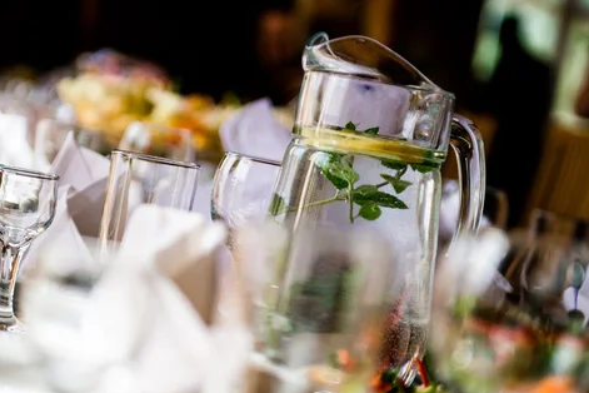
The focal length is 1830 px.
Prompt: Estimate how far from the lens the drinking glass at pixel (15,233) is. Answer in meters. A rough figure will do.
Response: Somewhere near 1.29 m.

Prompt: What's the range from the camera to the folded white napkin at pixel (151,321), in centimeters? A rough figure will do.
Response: Its depth is about 87 cm.

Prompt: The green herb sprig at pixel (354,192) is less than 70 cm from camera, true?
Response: no

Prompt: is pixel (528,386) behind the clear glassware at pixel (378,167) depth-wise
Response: no

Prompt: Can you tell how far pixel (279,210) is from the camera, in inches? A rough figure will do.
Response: It's 48 in away.

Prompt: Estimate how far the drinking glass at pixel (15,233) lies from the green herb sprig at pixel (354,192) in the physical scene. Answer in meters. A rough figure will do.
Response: They're about 0.25 m apart.

